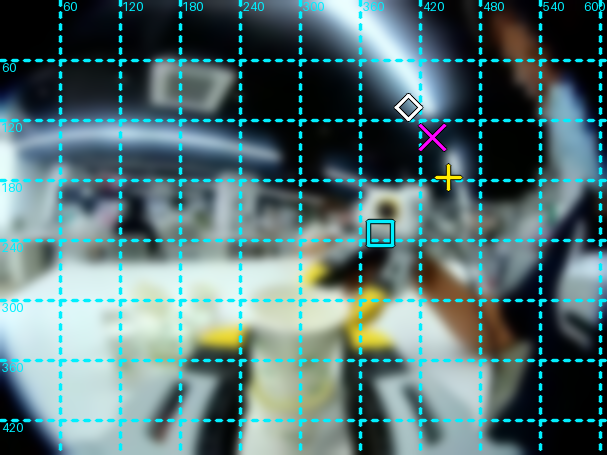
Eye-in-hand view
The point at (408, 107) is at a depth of 2.03 meters.
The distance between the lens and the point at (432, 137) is 2.60 meters.
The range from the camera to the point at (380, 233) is 0.22 meters.
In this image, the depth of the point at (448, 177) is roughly 3.99 meters.
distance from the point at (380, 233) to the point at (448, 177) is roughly 5.51 meters
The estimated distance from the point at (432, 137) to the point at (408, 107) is 0.99 meters.
